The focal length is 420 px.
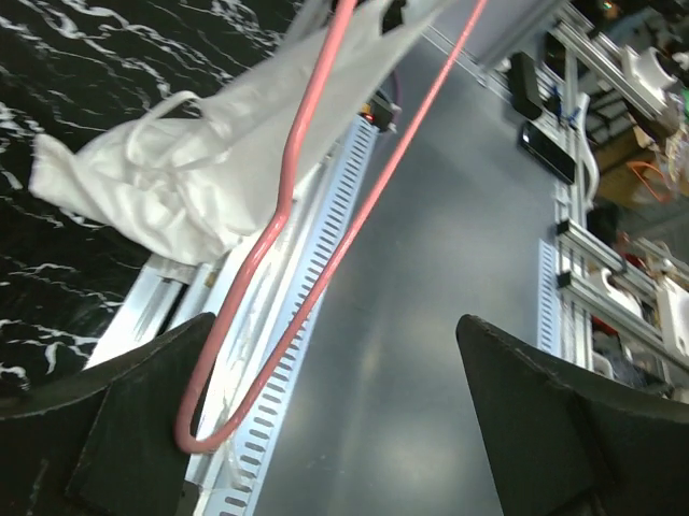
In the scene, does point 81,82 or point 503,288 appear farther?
point 503,288

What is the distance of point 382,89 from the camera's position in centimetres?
63.7

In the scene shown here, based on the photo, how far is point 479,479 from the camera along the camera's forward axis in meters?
0.111

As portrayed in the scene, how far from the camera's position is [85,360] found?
331mm

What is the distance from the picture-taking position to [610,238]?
120.3 centimetres

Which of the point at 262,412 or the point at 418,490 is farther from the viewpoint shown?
the point at 418,490

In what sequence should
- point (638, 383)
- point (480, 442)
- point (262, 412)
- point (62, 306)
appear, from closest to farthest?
point (480, 442) < point (62, 306) < point (262, 412) < point (638, 383)

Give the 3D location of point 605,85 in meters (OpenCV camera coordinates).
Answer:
(0.737, -0.502, 1.179)

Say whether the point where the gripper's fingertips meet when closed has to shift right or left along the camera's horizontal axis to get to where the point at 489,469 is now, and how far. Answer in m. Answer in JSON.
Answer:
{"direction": "right", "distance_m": 0.037}

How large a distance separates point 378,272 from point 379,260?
1.6cm

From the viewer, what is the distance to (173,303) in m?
0.382

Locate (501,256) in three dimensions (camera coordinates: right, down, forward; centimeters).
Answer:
(23.5, -0.8, 63.4)

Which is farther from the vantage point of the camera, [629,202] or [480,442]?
[629,202]

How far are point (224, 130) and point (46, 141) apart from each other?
0.495 ft

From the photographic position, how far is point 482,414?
10.7 cm

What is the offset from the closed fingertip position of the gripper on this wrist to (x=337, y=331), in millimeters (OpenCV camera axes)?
(-7, 56, 302)

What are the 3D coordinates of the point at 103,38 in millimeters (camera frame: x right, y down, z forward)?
(-257, -238, 440)

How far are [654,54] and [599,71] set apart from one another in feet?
0.508

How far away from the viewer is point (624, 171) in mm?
2376

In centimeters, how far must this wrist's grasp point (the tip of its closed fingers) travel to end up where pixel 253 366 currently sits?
27.1

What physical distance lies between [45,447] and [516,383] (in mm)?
82

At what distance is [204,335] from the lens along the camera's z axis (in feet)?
0.391

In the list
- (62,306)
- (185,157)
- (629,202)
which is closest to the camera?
(62,306)

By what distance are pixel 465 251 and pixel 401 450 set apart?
0.290 meters

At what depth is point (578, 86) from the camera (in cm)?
109.2

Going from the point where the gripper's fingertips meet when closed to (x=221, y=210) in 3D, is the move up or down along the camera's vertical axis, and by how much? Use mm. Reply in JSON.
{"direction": "up", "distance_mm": 70}

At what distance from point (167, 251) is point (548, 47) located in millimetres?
1029
